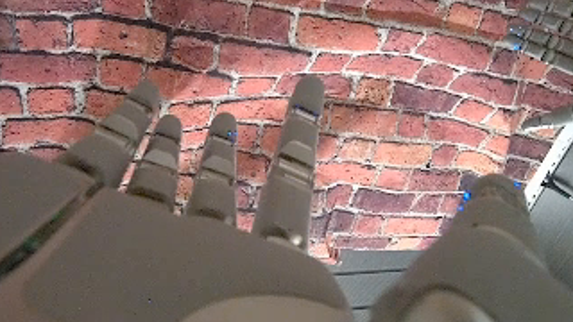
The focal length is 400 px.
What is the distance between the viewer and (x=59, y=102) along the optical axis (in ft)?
2.540

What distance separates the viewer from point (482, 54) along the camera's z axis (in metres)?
0.964

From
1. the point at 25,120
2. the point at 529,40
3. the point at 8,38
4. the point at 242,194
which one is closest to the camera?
the point at 529,40

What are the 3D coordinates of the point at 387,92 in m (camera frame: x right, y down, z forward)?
(0.234, -0.153, 0.959)

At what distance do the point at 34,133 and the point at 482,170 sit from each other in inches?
44.91

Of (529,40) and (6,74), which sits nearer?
(529,40)

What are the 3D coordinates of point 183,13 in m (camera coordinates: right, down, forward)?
(-0.200, -0.264, 0.733)

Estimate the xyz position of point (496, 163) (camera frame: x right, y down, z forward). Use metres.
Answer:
(0.580, 0.002, 1.184)

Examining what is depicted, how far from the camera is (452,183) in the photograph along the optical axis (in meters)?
1.156

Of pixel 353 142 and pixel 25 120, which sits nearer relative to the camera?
pixel 25 120

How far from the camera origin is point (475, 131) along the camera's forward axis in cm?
109.1

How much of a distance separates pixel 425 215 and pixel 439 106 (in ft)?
1.028

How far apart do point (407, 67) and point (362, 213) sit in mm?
376

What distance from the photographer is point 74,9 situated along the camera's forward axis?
69.6 cm

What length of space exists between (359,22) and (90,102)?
58.0cm

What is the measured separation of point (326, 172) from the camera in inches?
39.02

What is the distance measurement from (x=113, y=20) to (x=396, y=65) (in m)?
0.617

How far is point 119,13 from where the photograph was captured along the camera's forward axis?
72.9 cm

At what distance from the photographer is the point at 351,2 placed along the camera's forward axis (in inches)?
31.16

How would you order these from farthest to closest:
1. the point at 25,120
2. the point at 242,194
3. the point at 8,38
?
the point at 242,194 > the point at 25,120 > the point at 8,38

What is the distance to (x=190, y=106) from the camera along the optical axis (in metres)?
0.807

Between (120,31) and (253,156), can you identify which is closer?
(120,31)

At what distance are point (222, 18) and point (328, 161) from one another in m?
0.410
